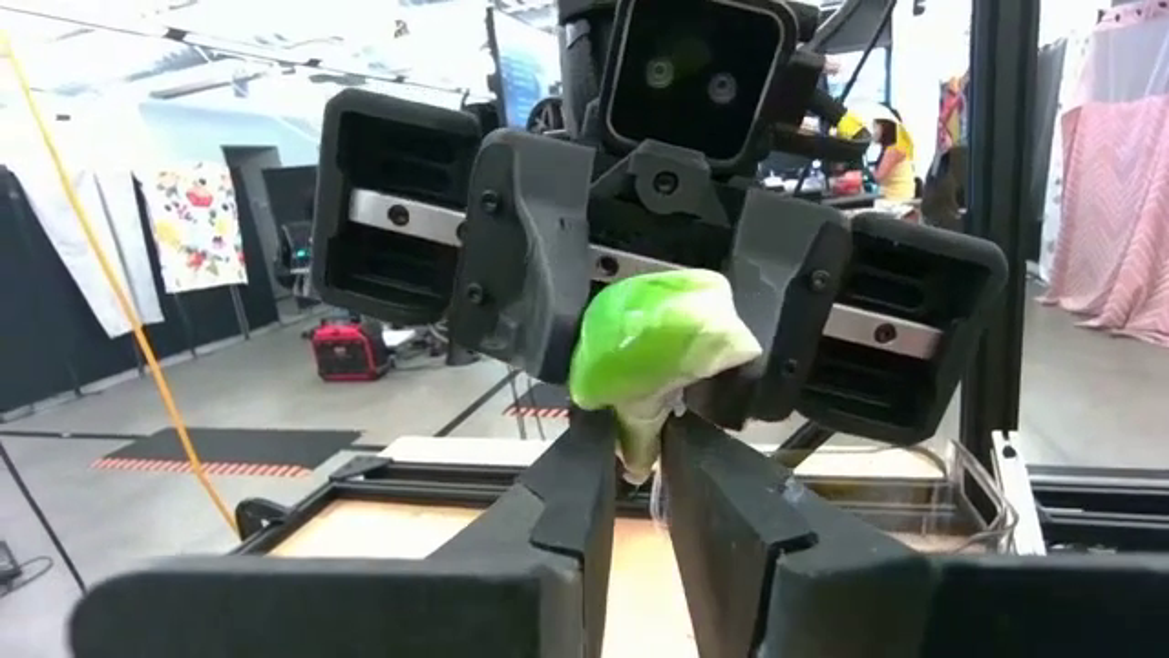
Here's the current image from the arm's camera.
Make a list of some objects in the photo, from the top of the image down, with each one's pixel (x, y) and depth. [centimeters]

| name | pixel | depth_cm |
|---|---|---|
| white cloth | [192, 211] | 532.7 |
| pink curtain | [1111, 264] | 335.6 |
| black floor mat | [221, 450] | 328.5 |

